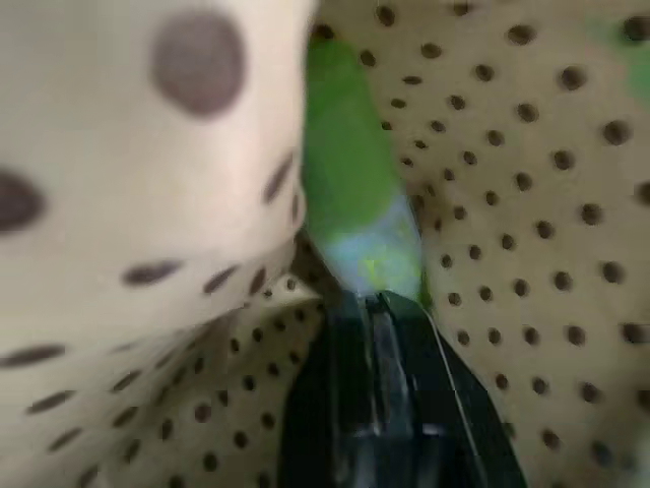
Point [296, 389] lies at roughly 66 mm from the camera.
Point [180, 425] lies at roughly 96 mm from the camera.
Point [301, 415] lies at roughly 62 mm from the camera.
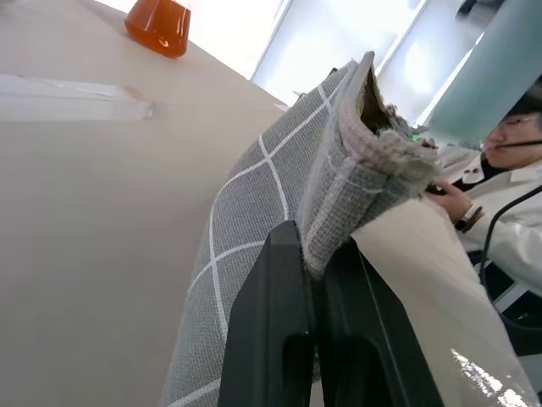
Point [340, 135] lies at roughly 62 mm from the camera.
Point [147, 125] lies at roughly 311 mm from the camera.
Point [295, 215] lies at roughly 109 mm from the camera.
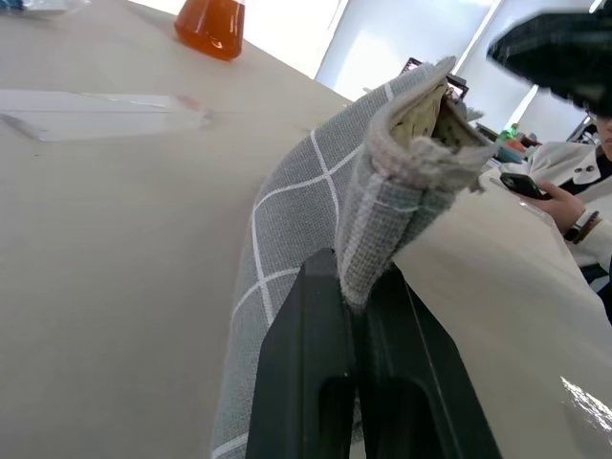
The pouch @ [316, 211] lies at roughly 118 mm from the camera.
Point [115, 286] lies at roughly 153 mm from the camera.
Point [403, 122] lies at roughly 72 mm from the camera.
